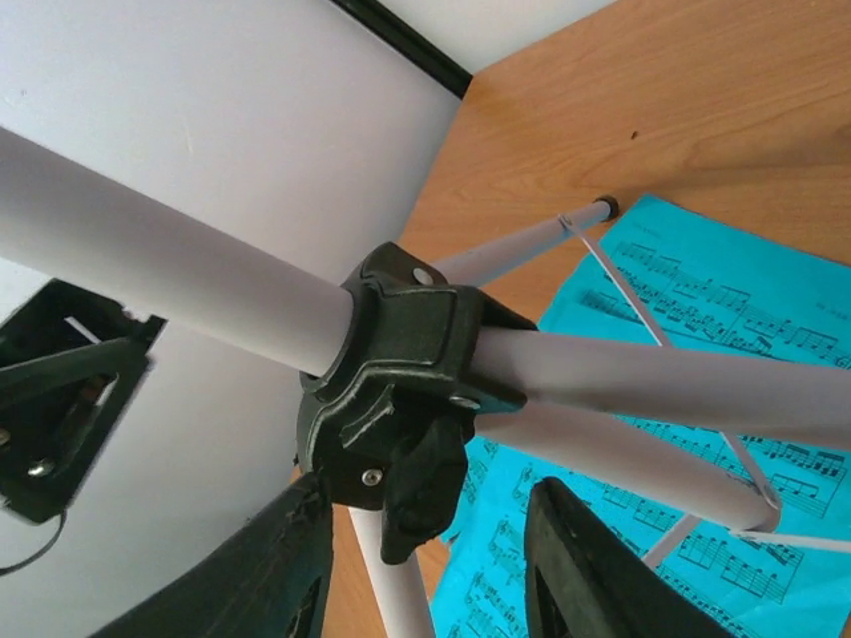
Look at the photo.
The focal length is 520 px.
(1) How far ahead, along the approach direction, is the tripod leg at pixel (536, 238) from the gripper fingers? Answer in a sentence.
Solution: The remaining forward travel before the fingers are even with the tripod leg at pixel (536, 238) is 6.6 inches.
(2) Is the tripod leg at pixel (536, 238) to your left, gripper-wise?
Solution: no
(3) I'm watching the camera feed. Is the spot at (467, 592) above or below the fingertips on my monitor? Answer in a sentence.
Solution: The spot at (467, 592) appears below the fingertips in the camera image.
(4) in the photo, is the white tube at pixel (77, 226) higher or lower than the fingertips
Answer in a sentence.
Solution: In the photo, the white tube at pixel (77, 226) appears higher than the fingertips.
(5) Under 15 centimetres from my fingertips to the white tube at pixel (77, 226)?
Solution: yes
